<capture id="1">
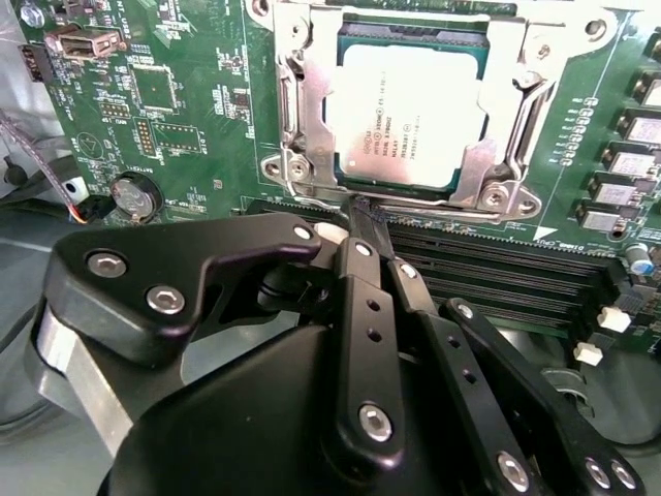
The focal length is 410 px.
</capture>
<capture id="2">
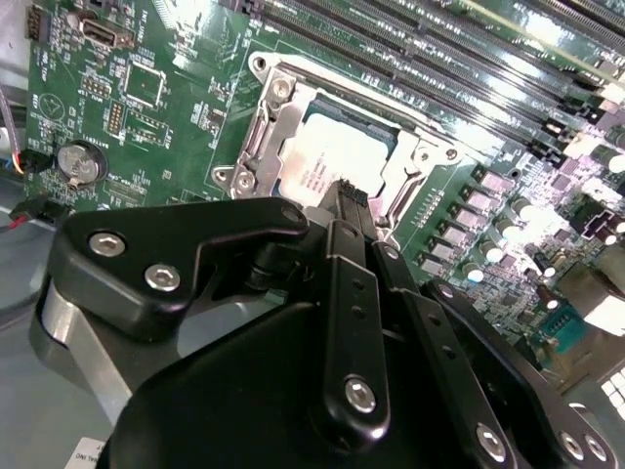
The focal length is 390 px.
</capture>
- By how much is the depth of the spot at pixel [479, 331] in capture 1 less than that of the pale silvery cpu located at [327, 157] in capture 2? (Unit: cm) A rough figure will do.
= 6
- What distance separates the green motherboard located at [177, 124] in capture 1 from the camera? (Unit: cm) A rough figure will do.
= 16
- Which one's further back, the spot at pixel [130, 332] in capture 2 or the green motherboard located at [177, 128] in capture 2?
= green motherboard located at [177, 128] in capture 2
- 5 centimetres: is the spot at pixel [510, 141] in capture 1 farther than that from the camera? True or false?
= True.
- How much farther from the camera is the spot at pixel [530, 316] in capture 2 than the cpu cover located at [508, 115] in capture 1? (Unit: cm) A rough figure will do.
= 10
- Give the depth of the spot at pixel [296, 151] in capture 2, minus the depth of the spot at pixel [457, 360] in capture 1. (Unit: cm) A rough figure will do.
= 9
